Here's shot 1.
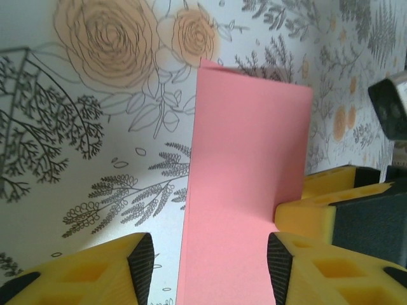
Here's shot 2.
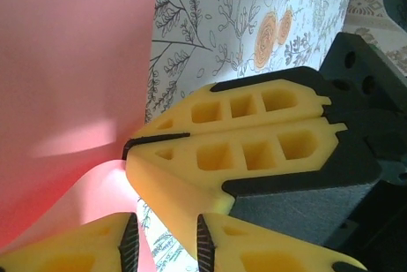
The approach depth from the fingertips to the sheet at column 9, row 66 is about 7 mm.
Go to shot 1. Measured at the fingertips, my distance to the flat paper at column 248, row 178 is 65 mm.
